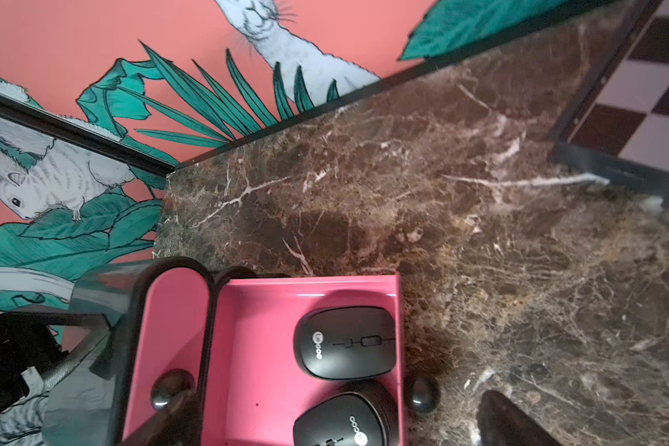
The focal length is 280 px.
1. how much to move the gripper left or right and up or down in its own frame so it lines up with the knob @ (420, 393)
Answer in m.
Move 0.062 m to the right and 0.102 m down.
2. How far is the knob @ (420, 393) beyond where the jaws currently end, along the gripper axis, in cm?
Looks like 8.1 cm.
